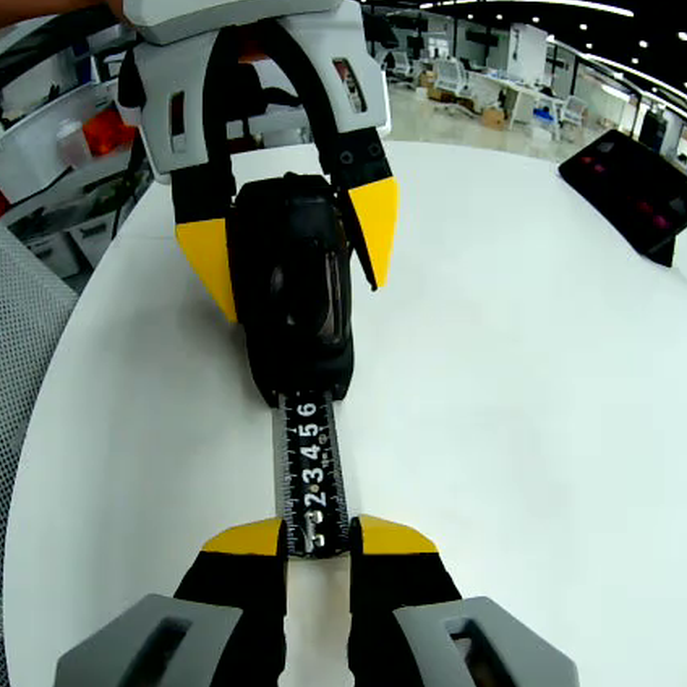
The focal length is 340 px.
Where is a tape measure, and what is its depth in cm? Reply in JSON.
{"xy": [313, 504], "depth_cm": 11.9}
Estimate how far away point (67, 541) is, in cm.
11.1
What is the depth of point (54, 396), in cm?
16.6
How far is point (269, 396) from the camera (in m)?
0.154
